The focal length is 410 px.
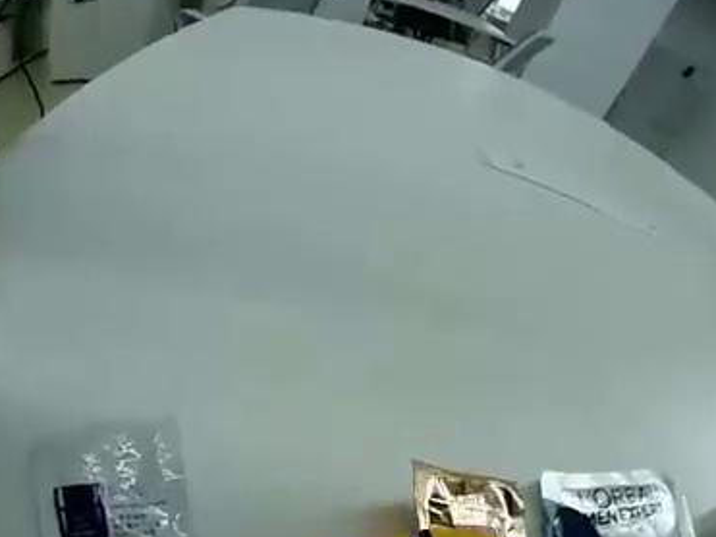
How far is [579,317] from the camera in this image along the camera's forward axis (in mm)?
256

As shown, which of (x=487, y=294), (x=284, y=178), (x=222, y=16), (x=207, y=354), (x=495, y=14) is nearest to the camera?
(x=207, y=354)

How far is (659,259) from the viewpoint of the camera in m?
0.385

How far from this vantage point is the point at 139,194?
0.779ft

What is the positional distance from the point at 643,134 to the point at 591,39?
1007 mm

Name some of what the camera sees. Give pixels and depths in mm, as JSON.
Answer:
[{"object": "gold sachet", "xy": [468, 505], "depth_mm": 117}]

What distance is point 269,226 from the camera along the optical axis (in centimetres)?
23.9

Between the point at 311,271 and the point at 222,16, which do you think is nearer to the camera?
the point at 311,271

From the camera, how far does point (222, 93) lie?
37.1 cm

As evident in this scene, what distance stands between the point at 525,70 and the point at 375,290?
9.096 ft

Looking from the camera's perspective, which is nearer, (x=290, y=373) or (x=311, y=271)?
(x=290, y=373)

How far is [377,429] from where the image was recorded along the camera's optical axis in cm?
16.2

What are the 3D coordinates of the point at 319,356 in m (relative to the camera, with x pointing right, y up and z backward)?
(-0.018, -0.040, -0.183)

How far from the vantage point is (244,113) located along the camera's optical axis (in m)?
0.347

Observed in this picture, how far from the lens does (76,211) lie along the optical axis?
0.704ft

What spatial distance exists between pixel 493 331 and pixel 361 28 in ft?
2.681

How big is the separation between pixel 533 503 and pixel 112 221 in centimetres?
27.4

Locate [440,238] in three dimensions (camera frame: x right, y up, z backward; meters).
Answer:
(0.056, 0.021, -0.273)
